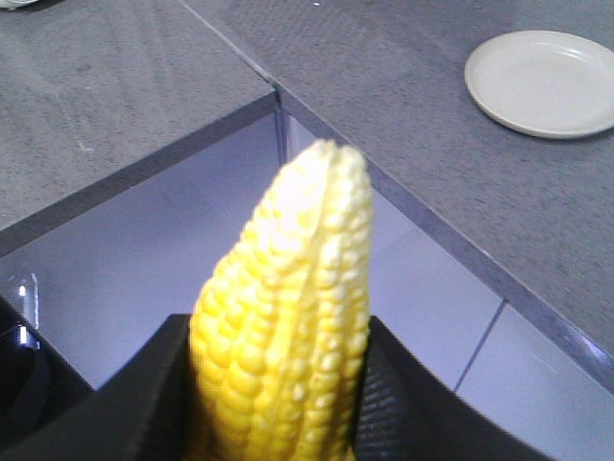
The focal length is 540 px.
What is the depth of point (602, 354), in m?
0.511
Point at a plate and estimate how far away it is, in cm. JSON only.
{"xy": [547, 83], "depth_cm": 70.1}
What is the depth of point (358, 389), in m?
0.105
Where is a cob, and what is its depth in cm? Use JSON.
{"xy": [278, 326], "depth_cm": 9.7}
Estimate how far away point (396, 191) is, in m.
0.647
